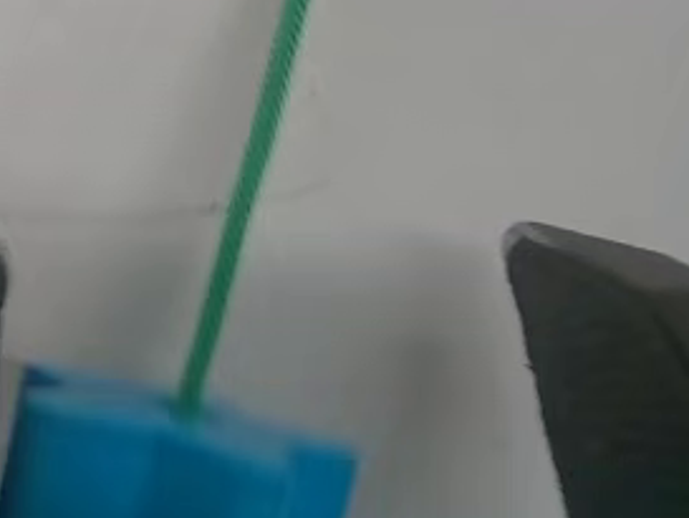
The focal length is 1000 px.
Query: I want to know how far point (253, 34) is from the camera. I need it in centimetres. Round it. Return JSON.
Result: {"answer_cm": 11}
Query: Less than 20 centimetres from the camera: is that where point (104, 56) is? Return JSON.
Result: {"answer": true}
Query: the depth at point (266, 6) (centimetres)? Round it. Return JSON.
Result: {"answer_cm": 11}
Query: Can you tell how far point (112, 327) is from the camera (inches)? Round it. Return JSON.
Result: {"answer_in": 4}
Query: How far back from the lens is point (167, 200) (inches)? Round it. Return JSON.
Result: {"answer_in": 4}
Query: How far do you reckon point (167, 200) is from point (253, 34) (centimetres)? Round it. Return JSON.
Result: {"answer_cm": 2}
